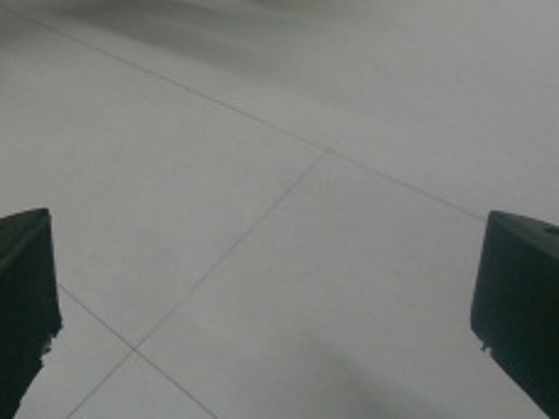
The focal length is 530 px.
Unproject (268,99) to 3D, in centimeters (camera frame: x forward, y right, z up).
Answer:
(20.7, -0.5, 4.3)

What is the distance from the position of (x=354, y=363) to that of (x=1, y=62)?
209 mm

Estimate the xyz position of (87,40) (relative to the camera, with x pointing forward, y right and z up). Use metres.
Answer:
(0.243, -0.091, 0.080)

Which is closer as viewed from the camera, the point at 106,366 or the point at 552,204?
the point at 106,366

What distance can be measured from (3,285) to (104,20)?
0.213 metres

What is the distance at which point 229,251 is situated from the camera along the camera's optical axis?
6.38 inches

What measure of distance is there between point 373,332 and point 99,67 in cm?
16.4

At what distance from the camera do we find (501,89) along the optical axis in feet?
0.669

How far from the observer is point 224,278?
0.155 meters

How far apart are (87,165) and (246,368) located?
0.325 feet

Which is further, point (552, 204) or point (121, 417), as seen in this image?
point (552, 204)

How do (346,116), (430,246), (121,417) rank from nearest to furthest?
1. (121,417)
2. (430,246)
3. (346,116)

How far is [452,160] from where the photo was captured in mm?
182

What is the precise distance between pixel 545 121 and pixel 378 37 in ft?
0.242

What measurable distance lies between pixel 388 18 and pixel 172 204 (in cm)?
13.1

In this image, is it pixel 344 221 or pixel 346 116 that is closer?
pixel 344 221

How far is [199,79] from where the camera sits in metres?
0.218

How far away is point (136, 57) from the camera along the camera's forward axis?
23.2cm

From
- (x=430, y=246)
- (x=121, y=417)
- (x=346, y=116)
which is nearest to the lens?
(x=121, y=417)

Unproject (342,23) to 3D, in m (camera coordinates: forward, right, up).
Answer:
(0.238, 0.026, 0.081)

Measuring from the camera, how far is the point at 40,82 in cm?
22.5

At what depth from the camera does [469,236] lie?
0.532 ft

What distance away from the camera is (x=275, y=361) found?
139 millimetres
